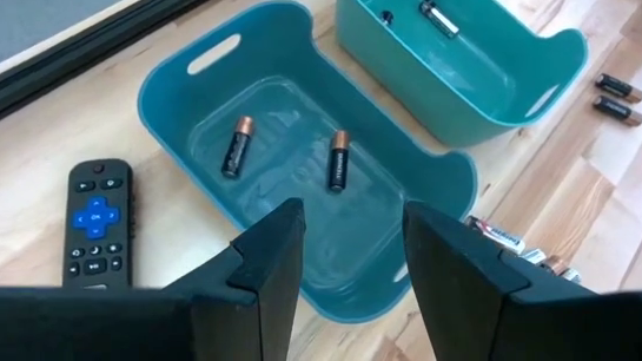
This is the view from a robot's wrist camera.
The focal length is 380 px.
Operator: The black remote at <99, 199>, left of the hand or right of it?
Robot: Looks like left.
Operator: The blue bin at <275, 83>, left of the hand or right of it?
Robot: Looks like left.
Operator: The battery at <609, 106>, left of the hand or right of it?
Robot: Looks like right.
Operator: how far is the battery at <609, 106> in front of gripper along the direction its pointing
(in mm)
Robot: 291 millimetres in the pointing direction.
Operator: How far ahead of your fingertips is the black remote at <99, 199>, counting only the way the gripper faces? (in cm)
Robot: Close to 13.4 centimetres.
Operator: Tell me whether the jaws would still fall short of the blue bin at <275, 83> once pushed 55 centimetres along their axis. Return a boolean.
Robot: false
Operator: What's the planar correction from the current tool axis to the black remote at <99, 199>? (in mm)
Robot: It's 161 millimetres left and 62 millimetres down.
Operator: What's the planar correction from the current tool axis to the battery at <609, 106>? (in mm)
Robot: Shift 289 millimetres right and 33 millimetres down.
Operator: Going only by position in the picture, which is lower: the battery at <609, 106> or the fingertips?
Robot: In the picture, the fingertips appear lower than the battery at <609, 106>.
